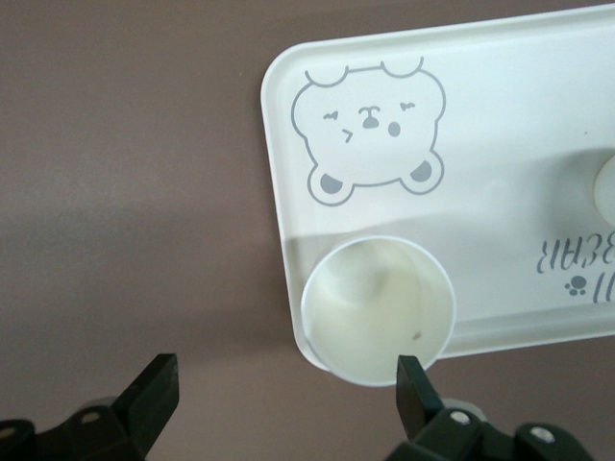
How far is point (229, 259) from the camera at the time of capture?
26.3cm

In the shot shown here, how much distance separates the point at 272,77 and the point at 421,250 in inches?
5.81

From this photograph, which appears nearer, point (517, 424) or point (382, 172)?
point (382, 172)

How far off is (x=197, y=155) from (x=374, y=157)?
120 millimetres

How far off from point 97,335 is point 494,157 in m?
0.309

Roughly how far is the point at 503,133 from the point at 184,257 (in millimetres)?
236

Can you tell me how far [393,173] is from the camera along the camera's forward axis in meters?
0.254

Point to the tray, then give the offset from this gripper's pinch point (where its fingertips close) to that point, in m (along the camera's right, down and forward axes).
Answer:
(500, 144), offset (0.140, -0.124, 0.088)

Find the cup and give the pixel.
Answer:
(377, 309)

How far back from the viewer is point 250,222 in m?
0.259

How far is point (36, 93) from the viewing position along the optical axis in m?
0.244

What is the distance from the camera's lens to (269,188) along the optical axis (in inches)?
10.09

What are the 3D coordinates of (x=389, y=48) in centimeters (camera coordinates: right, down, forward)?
(5.1, -12.1, 24.0)

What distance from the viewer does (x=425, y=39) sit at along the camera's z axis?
23.9 cm

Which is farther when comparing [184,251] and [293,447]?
[293,447]

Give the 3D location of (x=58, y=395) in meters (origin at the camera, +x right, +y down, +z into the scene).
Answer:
(-0.189, 0.120, 0.276)

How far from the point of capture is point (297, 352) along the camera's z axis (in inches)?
10.81

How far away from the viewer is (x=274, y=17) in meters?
0.240
